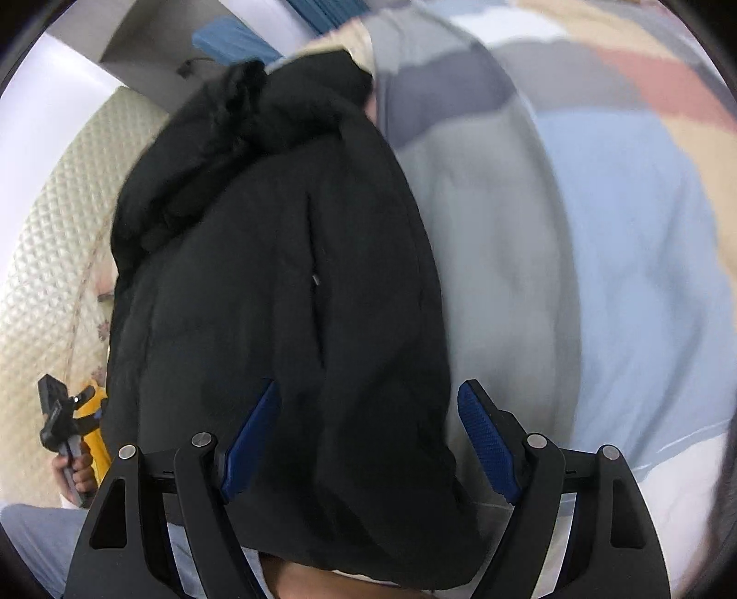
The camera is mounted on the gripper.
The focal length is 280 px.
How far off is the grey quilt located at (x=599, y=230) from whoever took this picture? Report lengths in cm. The camera is 11.1cm from the grey quilt located at (x=599, y=230).
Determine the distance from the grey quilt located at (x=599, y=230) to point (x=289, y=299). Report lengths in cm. About 18.3cm.
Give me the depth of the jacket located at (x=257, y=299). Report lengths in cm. 17.0cm.
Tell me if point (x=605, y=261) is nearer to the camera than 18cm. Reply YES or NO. YES
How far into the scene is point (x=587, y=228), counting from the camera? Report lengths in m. 0.112m.
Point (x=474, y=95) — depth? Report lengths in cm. Around 17.8cm.
